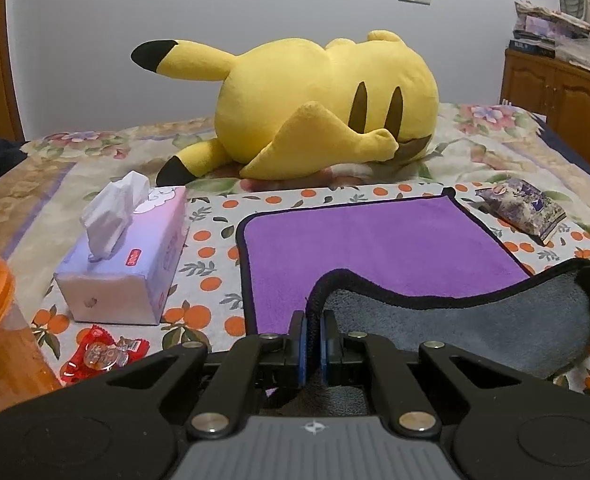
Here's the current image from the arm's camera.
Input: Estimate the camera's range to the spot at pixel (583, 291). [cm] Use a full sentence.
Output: The estimated depth of the spot at pixel (583, 291) from the camera is 21.0 cm.
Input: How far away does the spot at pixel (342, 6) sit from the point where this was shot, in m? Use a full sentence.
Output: In this image, the depth of the spot at pixel (342, 6) is roughly 1.305 m.
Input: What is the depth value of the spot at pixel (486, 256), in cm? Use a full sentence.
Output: The spot at pixel (486, 256) lies at roughly 34.3 cm from the camera.
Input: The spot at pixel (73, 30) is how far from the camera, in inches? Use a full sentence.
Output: From the lens, the spot at pixel (73, 30) is about 45.4 in away.
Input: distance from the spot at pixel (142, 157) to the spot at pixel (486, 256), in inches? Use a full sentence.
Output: Taking depth into account, the spot at pixel (142, 157) and the spot at pixel (486, 256) are 24.9 in apart.
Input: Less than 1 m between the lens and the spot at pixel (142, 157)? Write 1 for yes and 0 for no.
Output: 1
